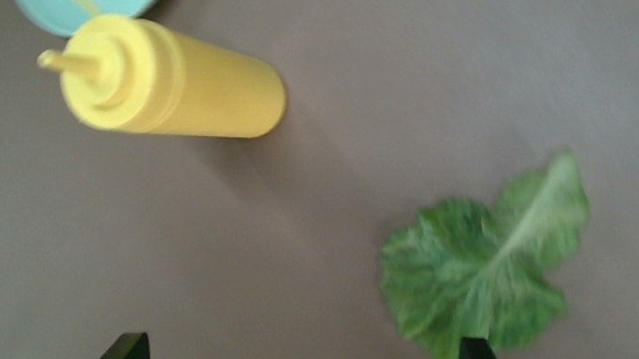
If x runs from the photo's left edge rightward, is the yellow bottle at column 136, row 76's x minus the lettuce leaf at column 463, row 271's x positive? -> No.
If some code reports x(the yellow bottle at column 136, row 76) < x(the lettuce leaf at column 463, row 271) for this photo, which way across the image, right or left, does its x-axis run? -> Right.
